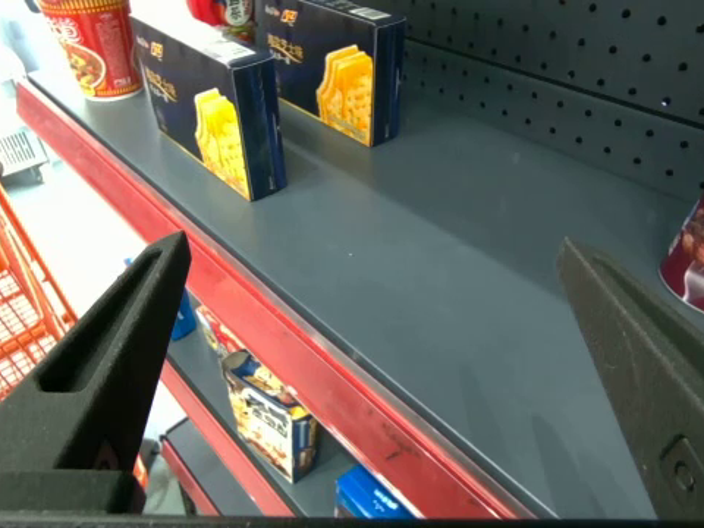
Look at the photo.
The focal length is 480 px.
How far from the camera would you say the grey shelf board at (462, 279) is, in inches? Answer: That's 12.7 in.
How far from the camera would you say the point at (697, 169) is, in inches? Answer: That's 15.1 in.
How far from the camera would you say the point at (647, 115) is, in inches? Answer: That's 15.4 in.
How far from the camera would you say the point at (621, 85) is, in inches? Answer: That's 15.6 in.
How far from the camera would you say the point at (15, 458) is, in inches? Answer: That's 2.5 in.
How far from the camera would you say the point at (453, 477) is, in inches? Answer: That's 9.2 in.
